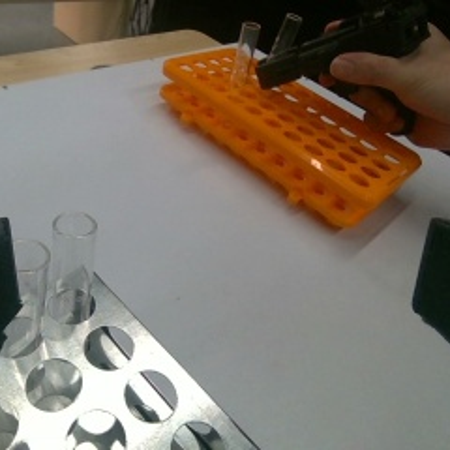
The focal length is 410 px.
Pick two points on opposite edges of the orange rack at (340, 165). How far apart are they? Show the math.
True size ≈ 23.7 cm
Edge pixels: (166, 65), (385, 196)
Size in pixels = √((385 − 166)² + (196 − 65)²) = 255 px
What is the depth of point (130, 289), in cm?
26.4
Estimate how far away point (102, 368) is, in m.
0.15
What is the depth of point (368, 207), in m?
0.32
